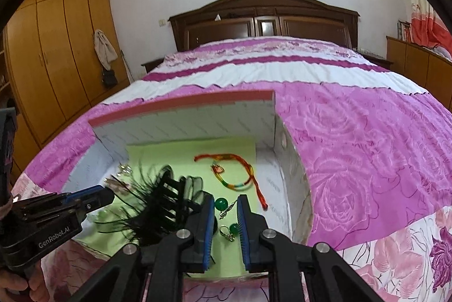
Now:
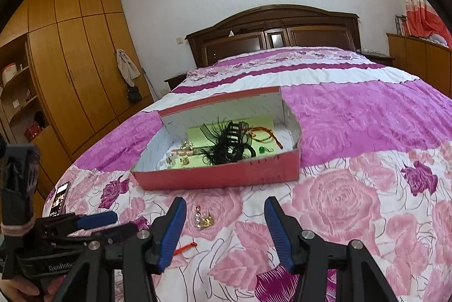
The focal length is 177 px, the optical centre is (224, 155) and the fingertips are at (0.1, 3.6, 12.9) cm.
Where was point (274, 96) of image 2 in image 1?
[262, 106]
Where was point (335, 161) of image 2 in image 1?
[354, 251]
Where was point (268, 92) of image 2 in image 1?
[251, 98]
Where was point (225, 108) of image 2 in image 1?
[178, 121]
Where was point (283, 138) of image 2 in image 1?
[270, 186]
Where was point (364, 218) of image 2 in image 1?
out of view
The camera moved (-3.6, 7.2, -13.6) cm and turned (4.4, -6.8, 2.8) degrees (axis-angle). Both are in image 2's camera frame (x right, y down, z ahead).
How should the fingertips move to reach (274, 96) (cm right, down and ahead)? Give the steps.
Same point in image 1: (262, 106)
Lens distortion: too large to triangulate
Depth ≈ 30.8 cm
Right of the camera ≈ 9.4 cm
Down from the camera ≈ -11.1 cm
Offset = (right, down, depth) - fingertips = (9.4, -11.1, 30.8) - (0.1, 3.6, 12.9) = (9.3, -14.7, 17.9) cm
Would closing now pinch that exact spot? no
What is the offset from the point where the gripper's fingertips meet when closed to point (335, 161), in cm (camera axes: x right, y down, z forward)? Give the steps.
Same point in image 1: (354, 251)
Lens distortion: too large to triangulate
Depth ≈ 22.0 cm
Right of the camera ≈ 16.0 cm
Down from the camera ≈ 0.9 cm
Offset = (right, down, depth) - fingertips = (16.0, 0.9, 22.0) - (0.1, 3.6, 12.9) = (15.9, -2.7, 9.1) cm
Would closing now pinch that exact spot? no
